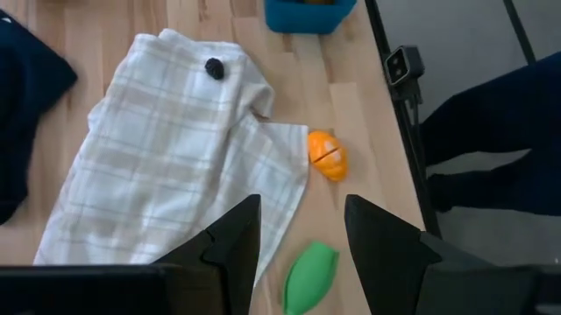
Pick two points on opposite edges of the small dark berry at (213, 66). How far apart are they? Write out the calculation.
Physical span ≈ 2.6 cm
Opposite edges: (207, 61), (223, 76)
Apparent span = √((223 − 207)² + (76 − 61)²) = 22 px
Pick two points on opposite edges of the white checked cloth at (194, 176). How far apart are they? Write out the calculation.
Physical span ≈ 26.0 cm
Opposite edges: (87, 135), (292, 214)
Apparent span = √((292 − 87)² + (214 − 135)²) = 220 px
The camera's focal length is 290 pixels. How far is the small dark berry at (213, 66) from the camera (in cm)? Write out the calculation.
Depth = focal length × physical span ÷ apparent span = 290 × 2.6 ÷ 22 = 34.3 cm
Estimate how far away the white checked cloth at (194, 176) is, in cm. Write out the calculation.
Depth = focal length × physical span ÷ apparent span = 290 × 26.0 ÷ 220 = 34.3 cm
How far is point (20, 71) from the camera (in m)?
0.329
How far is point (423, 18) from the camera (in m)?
1.609
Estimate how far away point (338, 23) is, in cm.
41.4
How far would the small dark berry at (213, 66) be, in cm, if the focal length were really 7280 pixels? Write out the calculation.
Depth = focal length × physical span ÷ apparent span = 7280 × 2.6 ÷ 22 = 860.4 cm
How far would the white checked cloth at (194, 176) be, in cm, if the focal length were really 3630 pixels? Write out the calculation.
Depth = focal length × physical span ÷ apparent span = 3630 × 26.0 ÷ 220 = 429.0 cm
